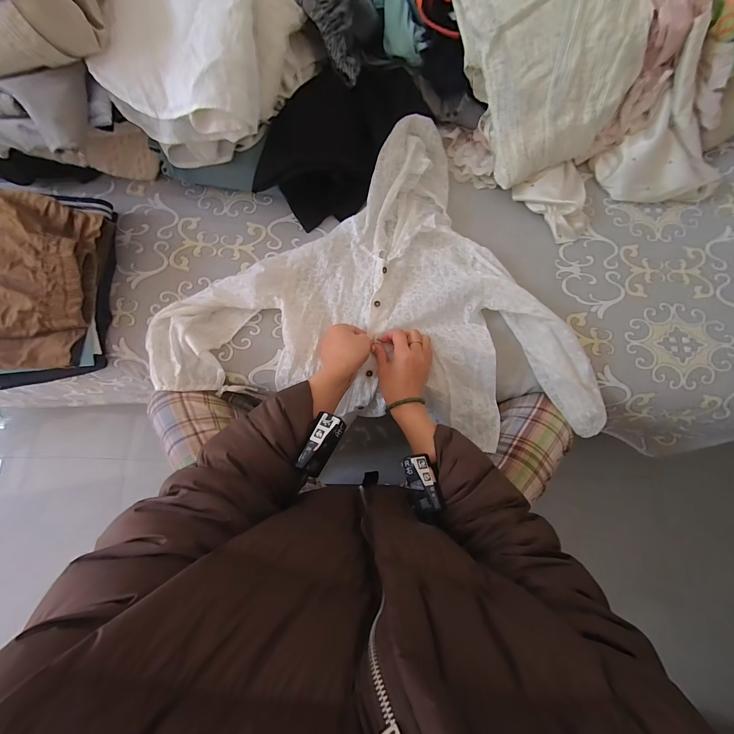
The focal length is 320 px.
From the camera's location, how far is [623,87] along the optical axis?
0.528m

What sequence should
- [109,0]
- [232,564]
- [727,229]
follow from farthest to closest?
1. [727,229]
2. [109,0]
3. [232,564]

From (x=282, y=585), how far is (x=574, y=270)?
653mm

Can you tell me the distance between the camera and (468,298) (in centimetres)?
52.5

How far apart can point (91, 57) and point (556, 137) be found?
27.10 inches

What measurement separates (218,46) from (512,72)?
0.427 metres

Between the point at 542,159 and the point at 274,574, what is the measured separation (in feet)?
2.381

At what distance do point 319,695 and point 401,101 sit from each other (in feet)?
2.661

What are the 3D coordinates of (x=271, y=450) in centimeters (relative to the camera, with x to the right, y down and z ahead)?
(-10.2, 8.8, 33.8)

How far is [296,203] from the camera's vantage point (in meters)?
0.561

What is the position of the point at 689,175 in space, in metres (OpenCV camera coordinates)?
(0.582, -0.346, 0.572)

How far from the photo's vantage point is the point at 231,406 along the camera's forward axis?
0.553m

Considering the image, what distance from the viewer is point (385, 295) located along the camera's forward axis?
53.4 centimetres

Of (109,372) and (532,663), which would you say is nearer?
(532,663)

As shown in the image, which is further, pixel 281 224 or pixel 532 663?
pixel 281 224

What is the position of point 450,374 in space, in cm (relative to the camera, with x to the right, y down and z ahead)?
(13.7, 1.2, 51.9)

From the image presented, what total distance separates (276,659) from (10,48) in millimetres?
688

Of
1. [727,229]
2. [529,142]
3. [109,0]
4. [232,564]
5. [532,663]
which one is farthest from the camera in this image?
[727,229]

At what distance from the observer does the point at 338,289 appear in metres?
0.552

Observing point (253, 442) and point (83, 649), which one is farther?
point (253, 442)

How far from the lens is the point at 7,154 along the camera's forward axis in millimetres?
512

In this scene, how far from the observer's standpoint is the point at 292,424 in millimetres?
353

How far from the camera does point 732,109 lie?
0.596 metres
